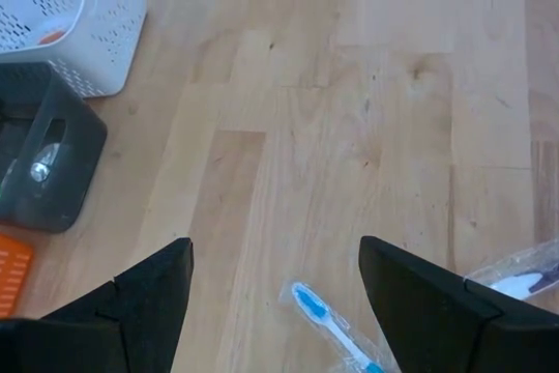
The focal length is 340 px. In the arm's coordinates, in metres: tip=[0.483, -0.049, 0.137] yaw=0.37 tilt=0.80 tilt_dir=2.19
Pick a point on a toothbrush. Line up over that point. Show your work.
Toothbrush: pixel (317, 310)
Spot straight below the gripper: (306, 294)
Gap right in the picture ~ 0.006 m
Gap up in the picture ~ -0.010 m
Picture right, in the arm's axes = (cos(yaw), sin(yaw)) = (cos(0.37), sin(0.37)) = (0.932, 0.362)
Picture up, in the arm's axes = (-sin(yaw), cos(yaw)) = (-0.362, 0.932)
Move = gap right * picture right + gap up * picture up = 0.006 * (0.932, 0.362) + (-0.010) * (-0.362, 0.932) = (0.009, -0.007) m
New position = tip + move = (0.483, -0.049) + (0.009, -0.007) = (0.492, -0.056) m
Length of the move = sqrt(0.009**2 + (-0.007)**2) = 0.011 m
Lined up already (within 0.02 m)? 0.011 < 0.02, so yes
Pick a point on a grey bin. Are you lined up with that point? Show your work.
Grey bin: pixel (34, 130)
Spot straight below the gripper: (306, 294)
Gap right in the picture ~ -0.192 m
Gap up in the picture ~ 0.119 m
Picture right, in the arm's axes = (cos(yaw), sin(yaw)) = (cos(0.37), sin(0.37)) = (0.932, 0.362)
Picture up, in the arm's axes = (-sin(yaw), cos(yaw)) = (-0.362, 0.932)
Move = gap right * picture right + gap up * picture up = -0.192 * (0.932, 0.362) + 0.119 * (-0.362, 0.932) = (-0.222, 0.041) m
New position = tip + move = (0.483, -0.049) + (-0.222, 0.041) = (0.261, -0.008) m
Length of the move = sqrt((-0.222)**2 + 0.041**2) = 0.226 m
Lined up (within 0.02 m)? 0.226 >= 0.02, so no
